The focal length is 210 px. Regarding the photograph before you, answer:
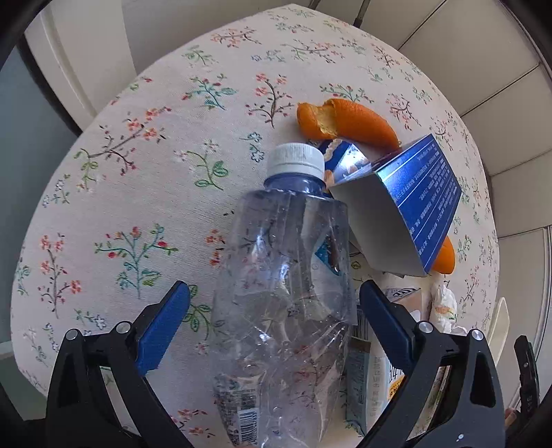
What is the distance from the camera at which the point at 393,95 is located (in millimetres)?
187

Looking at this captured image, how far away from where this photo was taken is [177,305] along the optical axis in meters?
0.090

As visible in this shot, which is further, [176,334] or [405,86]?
[405,86]

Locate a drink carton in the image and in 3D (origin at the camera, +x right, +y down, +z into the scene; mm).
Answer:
(376,372), at (62, 91, 97)

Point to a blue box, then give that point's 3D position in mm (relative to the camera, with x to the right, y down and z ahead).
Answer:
(414, 206), at (67, -9, 88)

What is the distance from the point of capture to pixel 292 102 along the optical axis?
0.502 feet

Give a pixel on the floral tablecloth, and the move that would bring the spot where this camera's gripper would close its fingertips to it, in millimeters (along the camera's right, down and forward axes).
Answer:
(138, 155), offset (-92, -82, -15)

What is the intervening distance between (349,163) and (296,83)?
0.093 metres

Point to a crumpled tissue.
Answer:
(443, 306)

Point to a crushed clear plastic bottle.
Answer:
[283,285]

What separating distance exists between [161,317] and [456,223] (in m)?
0.293

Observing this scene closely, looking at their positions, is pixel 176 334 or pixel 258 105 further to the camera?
pixel 258 105

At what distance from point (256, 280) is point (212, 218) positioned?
5.4 centimetres

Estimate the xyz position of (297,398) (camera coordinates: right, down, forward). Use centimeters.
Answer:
(1.5, 12.3, 11.3)

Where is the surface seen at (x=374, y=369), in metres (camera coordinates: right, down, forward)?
(0.060, 0.088, 0.098)

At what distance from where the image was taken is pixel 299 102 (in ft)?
0.509

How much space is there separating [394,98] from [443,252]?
17.8 centimetres

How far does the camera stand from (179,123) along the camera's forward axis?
0.125 metres

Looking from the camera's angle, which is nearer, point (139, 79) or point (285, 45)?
point (139, 79)

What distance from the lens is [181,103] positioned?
0.418 feet

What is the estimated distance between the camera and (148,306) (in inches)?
3.06

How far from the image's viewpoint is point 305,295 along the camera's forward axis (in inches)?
3.37
